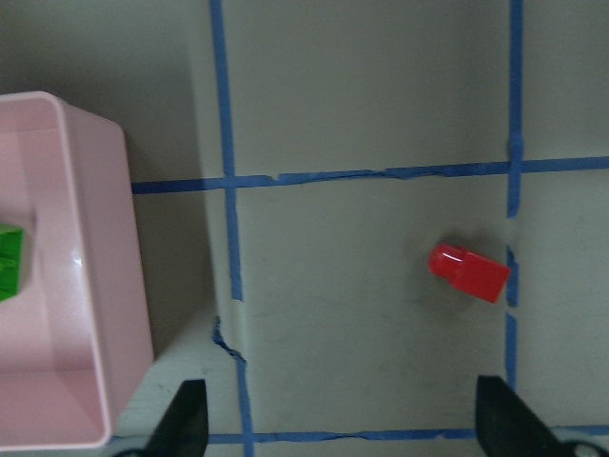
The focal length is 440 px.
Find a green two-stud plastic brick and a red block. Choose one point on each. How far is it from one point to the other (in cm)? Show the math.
Green two-stud plastic brick: at (11, 235), depth ≈ 37.4 cm
Red block: at (472, 273), depth ≈ 34.2 cm
Difference across the image ≈ 38.0 cm
Depth difference = 37.4 - 34.2 = 3.2 cm
Total distance = sqrt(difference across the image^2 + depth difference^2) = sqrt(38.0^2 + 3.2^2) = 38.1 cm
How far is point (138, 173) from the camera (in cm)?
37.1
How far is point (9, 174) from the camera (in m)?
0.375
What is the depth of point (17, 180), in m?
0.375
